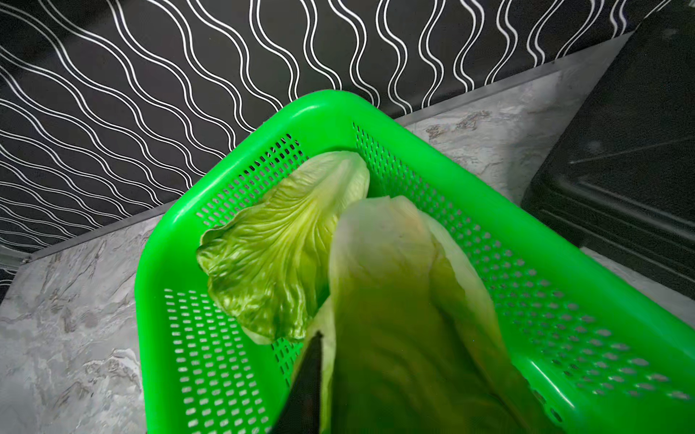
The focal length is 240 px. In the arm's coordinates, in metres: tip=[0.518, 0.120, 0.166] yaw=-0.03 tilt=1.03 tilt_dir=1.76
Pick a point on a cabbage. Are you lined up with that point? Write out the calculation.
Cabbage: pixel (261, 256)
Spot straight below the gripper: (339, 351)
Offset right in the picture: about -0.073 m
Offset up in the picture: about 0.058 m
Picture right, in the arm's axes = (cos(yaw), sin(yaw)) = (cos(-0.03), sin(-0.03)) = (1.000, -0.030)
Picture up, in the arm's axes = (-sin(yaw), cos(yaw)) = (0.030, 1.000)
Move = offset right * picture right + offset up * picture up = -0.073 * (1.000, -0.030) + 0.058 * (0.030, 1.000) = (-0.071, 0.060) m
Target = tip + move = (0.518, 0.120) + (-0.071, 0.060) = (0.447, 0.180) m
Length of the move = sqrt((-0.071)^2 + 0.060^2) = 0.093 m
Lined up (within 0.02 m)? 0.093 >= 0.02, so no
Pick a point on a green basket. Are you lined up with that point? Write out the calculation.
Green basket: pixel (602, 351)
Spot straight below the gripper: (339, 351)
Offset right in the picture: about 0.118 m
Offset up in the picture: about 0.004 m
Picture right, in the arm's axes = (cos(yaw), sin(yaw)) = (cos(-0.03), sin(-0.03)) = (1.000, -0.030)
Picture up, in the arm's axes = (-sin(yaw), cos(yaw)) = (0.030, 1.000)
Move = offset right * picture right + offset up * picture up = 0.118 * (1.000, -0.030) + 0.004 * (0.030, 1.000) = (0.118, 0.000) m
Target = tip + move = (0.518, 0.120) + (0.118, 0.000) = (0.636, 0.120) m
Length of the move = sqrt(0.118^2 + 0.000^2) = 0.118 m
Lined up (within 0.02 m)? 0.118 >= 0.02, so no
